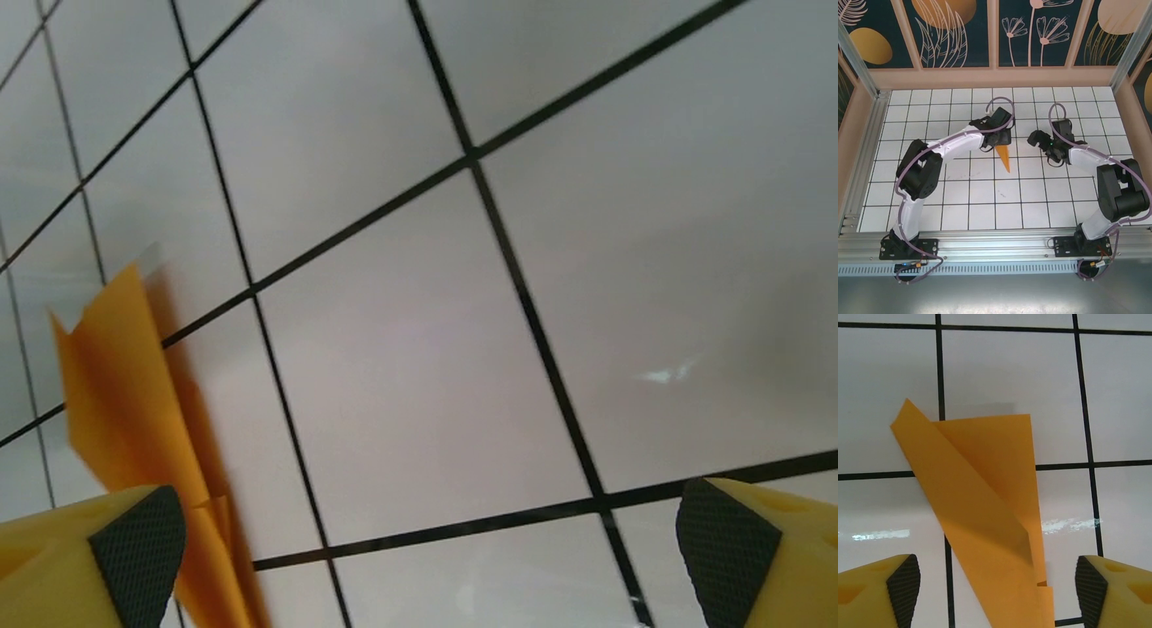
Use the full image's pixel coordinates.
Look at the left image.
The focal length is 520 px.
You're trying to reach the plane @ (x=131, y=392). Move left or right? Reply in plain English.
From the hand's current position, the plane @ (x=131, y=392) is to the left.
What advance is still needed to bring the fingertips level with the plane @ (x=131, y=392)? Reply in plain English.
The approach-axis offset between the TCP and the plane @ (x=131, y=392) is 12.6 centimetres.
